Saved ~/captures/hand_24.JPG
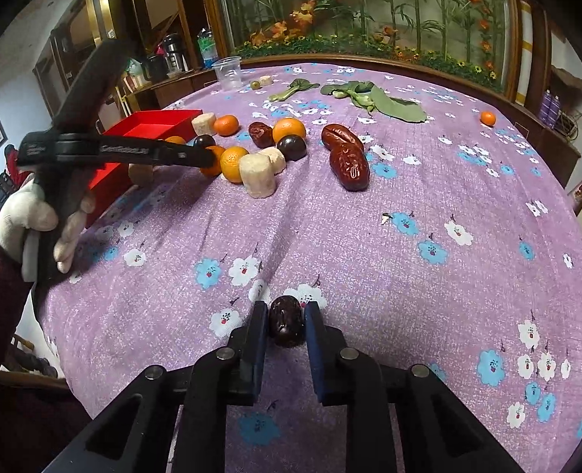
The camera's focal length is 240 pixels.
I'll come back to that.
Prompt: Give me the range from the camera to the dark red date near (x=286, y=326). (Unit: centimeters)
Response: 11.0 cm

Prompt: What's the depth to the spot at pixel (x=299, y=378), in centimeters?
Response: 10.5 cm

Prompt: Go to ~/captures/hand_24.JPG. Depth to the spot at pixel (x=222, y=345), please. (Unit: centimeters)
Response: 11.8 cm

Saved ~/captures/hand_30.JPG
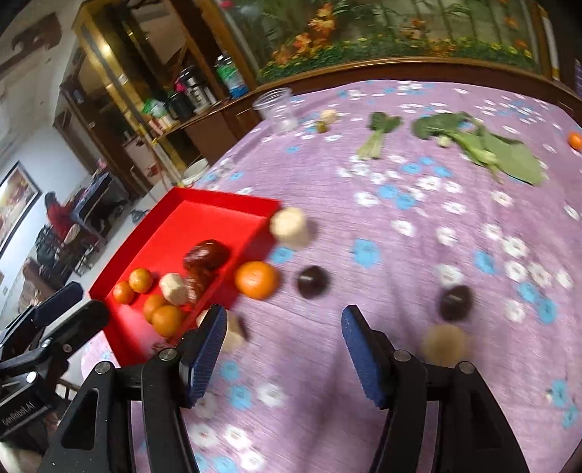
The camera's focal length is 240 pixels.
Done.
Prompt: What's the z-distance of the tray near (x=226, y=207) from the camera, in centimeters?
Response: 31.3 cm

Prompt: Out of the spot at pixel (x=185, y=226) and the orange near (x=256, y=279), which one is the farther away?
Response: the spot at pixel (x=185, y=226)

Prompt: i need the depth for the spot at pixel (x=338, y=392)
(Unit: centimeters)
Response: 12.9 cm

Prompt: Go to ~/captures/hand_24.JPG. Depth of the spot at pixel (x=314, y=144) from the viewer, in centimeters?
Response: 25.1 cm

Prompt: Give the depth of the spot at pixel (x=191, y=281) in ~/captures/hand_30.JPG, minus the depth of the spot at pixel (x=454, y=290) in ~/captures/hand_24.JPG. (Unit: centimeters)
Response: 8.3 cm

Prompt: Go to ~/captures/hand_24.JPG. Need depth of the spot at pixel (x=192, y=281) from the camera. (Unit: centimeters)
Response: 14.7 cm

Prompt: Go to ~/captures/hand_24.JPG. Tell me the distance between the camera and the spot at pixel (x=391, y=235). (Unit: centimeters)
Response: 16.0 cm

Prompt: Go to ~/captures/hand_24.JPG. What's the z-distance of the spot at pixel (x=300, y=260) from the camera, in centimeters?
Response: 15.2 cm

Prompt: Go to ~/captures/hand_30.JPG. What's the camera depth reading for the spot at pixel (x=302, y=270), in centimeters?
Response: 18.4 cm

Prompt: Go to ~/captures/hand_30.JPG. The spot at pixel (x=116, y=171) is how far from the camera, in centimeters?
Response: 283.3 cm

